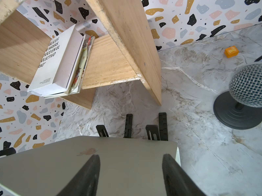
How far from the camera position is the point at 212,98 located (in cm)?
37.1

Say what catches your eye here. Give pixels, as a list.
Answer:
- laptop lid [62,160]

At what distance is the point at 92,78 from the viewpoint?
13.85 inches

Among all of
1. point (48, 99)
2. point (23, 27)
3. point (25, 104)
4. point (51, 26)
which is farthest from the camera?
point (48, 99)

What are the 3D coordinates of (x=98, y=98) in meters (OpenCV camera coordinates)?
(-0.185, 0.000, 0.620)

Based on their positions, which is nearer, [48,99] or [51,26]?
[51,26]

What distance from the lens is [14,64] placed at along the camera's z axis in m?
0.347

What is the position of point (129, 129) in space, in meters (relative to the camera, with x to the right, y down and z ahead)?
(-0.008, 0.122, 0.461)

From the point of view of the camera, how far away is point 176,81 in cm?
44.9

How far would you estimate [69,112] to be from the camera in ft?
2.263

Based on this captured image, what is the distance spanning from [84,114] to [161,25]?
1.839ft

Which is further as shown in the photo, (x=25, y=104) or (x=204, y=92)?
(x=25, y=104)

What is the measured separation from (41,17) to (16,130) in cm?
52.2

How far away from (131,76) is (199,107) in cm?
27.0

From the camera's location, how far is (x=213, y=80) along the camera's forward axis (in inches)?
15.37

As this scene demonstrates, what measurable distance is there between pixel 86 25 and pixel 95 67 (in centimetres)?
26.8

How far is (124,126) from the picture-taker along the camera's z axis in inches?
18.99

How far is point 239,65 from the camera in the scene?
1.216 feet
